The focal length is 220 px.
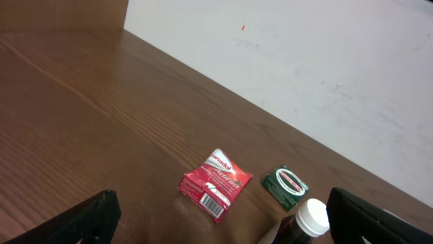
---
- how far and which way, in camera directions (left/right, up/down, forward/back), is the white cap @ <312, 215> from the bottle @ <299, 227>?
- right by 0.4 inches / up by 0.5 inches / back by 0.2 inches
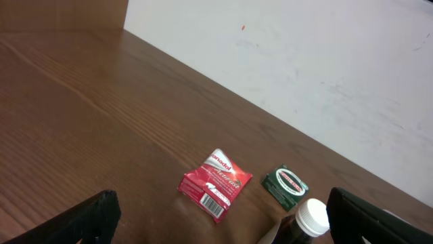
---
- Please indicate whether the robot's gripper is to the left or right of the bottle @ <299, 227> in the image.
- left
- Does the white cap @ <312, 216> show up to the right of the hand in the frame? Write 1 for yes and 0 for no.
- 1
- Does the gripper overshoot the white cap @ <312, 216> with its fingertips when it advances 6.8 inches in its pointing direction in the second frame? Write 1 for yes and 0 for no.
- 1
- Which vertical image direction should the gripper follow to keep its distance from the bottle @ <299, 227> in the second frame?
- up
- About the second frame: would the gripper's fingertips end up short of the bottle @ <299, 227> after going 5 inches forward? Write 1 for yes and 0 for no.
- 0
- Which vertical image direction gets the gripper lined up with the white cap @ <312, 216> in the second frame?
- down
